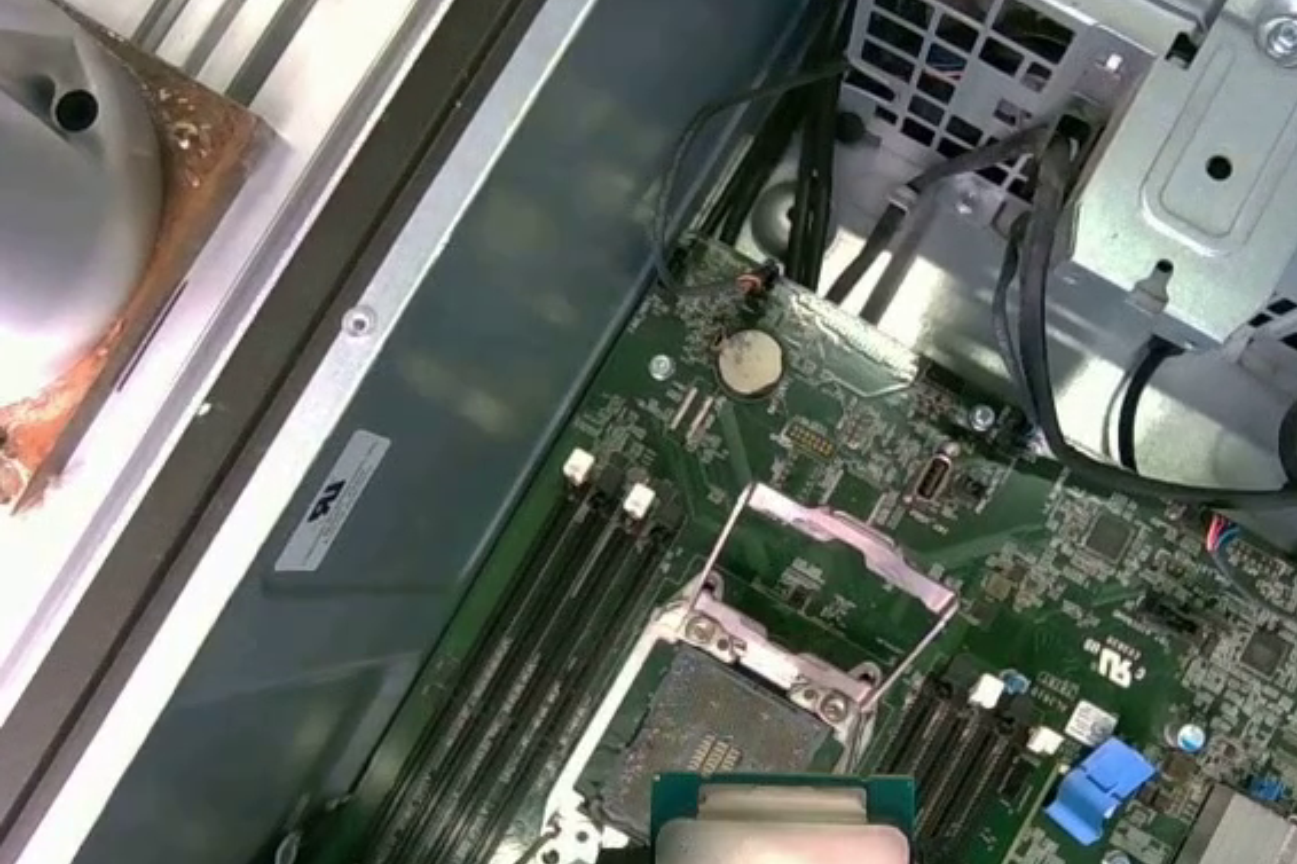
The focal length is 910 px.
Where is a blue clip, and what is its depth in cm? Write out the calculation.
Pixel: (1112, 771)
Edges: (1063, 830), (1131, 750)
Size in the image = sqrt((1131 - 1063)^2 + (830 - 750)^2) = 105 px
Actual size: about 3.1 cm
Depth = focal length * actual size / size in the image = 910 * 3.1 / 105 = 26.9 cm
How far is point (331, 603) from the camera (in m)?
0.195
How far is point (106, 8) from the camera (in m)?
0.319
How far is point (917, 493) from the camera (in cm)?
27.4
